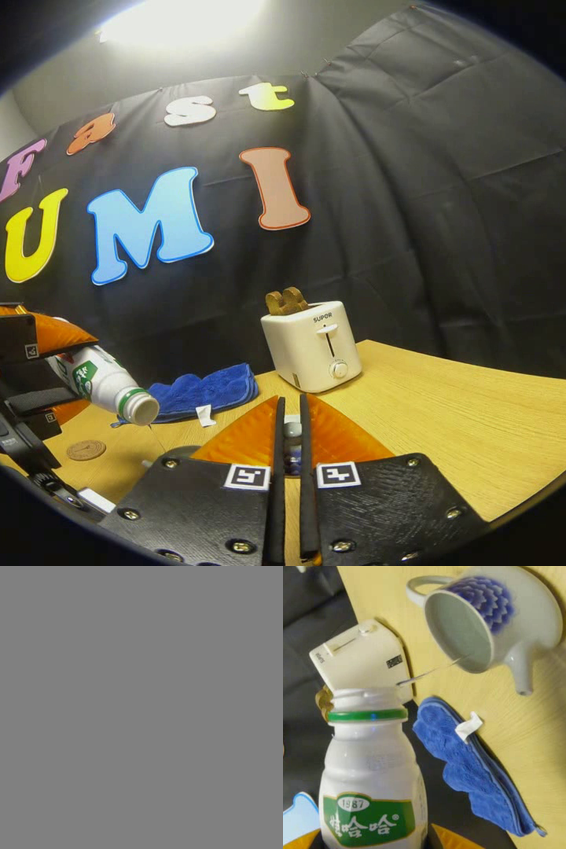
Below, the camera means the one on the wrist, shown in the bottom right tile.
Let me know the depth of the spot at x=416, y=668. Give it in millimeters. ~455mm
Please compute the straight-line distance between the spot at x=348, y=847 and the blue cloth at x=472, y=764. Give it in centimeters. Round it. ~32cm
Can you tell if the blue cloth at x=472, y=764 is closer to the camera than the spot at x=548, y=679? No
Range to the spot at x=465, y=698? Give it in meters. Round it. ~0.36m
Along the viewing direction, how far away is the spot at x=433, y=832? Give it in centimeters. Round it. ~12cm
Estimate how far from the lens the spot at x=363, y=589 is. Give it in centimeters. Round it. ~39cm
